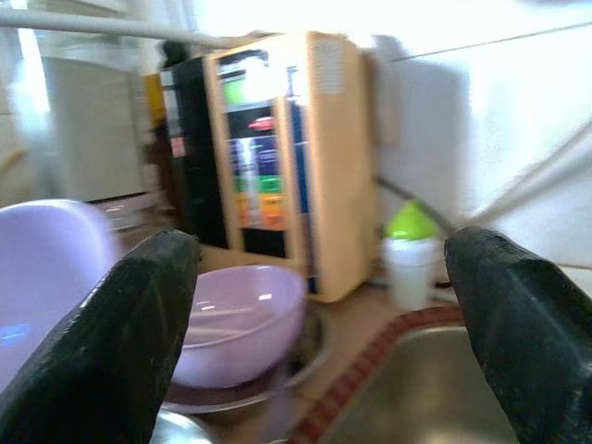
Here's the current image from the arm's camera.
<question>closest to cam between pixel (567, 59) and pixel (389, 203)?</question>
<answer>pixel (567, 59)</answer>
<question>If you measured straight from pixel (389, 203) to pixel (567, 59) with a ruler, what would you get, in cm?</question>
<answer>about 22.6 centimetres</answer>
<question>What distance separates pixel (322, 39) from pixel (574, 68), in cm?</question>
<answer>about 24.1 centimetres</answer>
<question>Estimate the distance between the camera and pixel (527, 159). Use cm.</question>
<answer>about 38.5 centimetres</answer>
<question>Pixel (322, 39) and pixel (314, 414): which one is nearer to the camera?</question>
<answer>pixel (314, 414)</answer>
<question>Give the 3D distance separating pixel (431, 335) and pixel (314, 414). Use cm.</question>
<answer>about 15.8 centimetres</answer>
